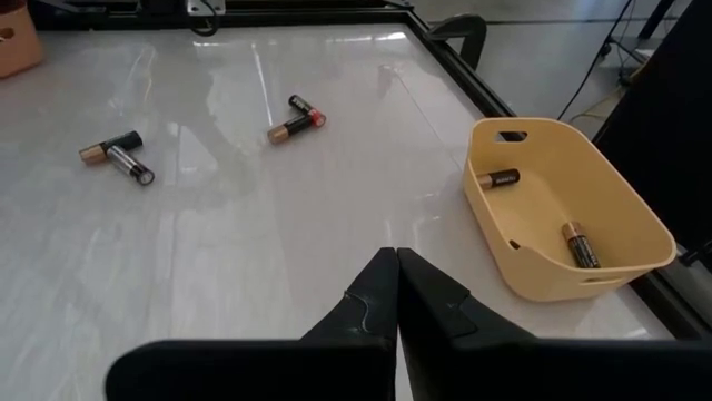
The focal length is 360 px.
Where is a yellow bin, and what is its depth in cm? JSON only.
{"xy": [570, 188], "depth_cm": 31.7}
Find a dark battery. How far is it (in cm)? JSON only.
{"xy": [297, 101], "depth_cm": 38.8}
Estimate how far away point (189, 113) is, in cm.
38.0
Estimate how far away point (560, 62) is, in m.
2.42
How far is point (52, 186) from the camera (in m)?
0.30
